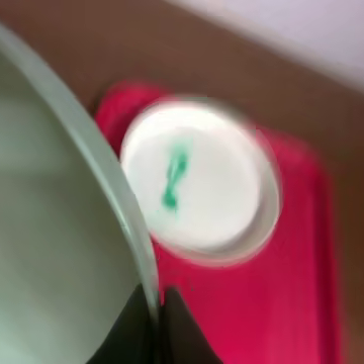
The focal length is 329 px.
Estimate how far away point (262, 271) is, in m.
0.351
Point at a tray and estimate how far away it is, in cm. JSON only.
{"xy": [280, 304], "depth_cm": 34.1}
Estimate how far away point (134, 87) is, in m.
0.388
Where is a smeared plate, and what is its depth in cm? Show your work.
Pixel: (201, 182)
Endpoints: (169, 99), (238, 262)
Size in the image = sqrt((238 - 169)^2 + (262 - 99)^2) = 177 px
True size ≈ 20.2 cm
Depth = focal length * true size / size in the image = 329 * 20.2 / 177 = 37.5 cm
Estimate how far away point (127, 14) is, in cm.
46.0
